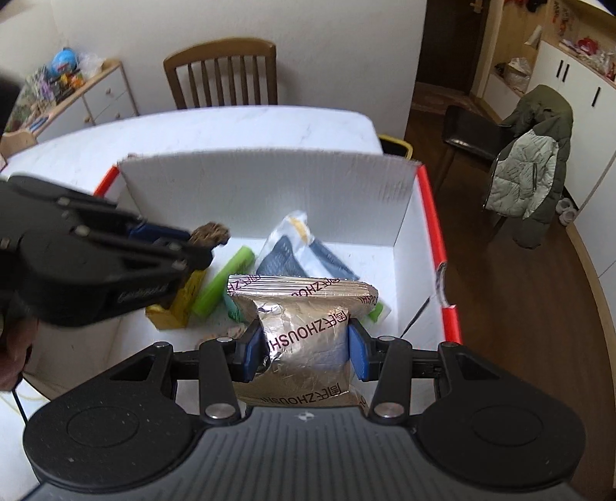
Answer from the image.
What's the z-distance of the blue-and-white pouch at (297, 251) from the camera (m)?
Approximately 0.213 m.

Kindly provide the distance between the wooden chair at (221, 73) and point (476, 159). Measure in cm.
Approximately 106.4 cm.

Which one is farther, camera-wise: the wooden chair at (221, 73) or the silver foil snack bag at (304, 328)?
The wooden chair.

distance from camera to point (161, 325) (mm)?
Approximately 234 mm.

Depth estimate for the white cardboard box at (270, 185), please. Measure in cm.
Approximately 24.1 cm.

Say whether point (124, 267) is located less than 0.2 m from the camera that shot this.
Yes.

